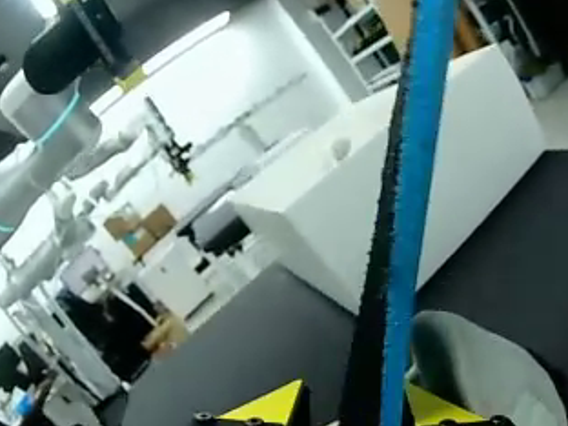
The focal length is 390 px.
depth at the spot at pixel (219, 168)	4.18 metres
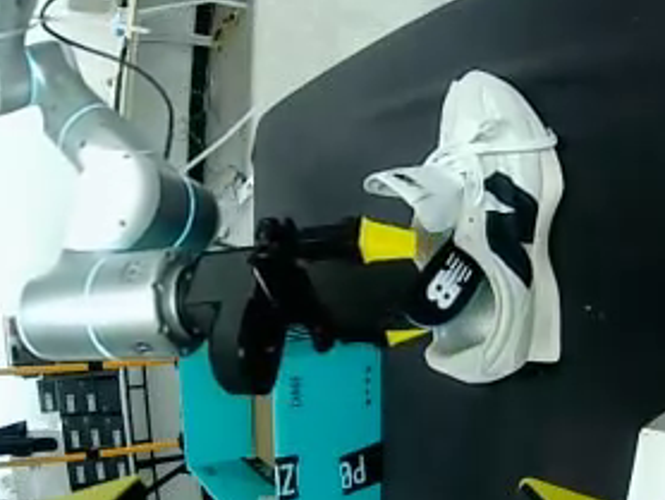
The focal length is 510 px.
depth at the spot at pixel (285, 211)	0.86 metres
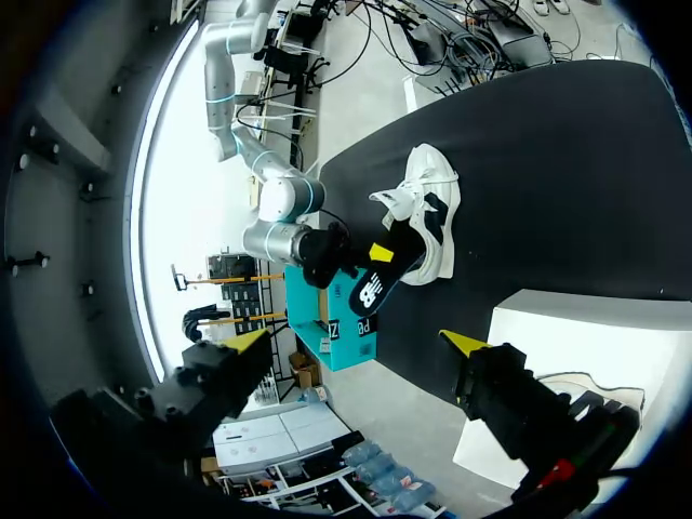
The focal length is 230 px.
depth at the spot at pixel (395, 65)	1.48 metres
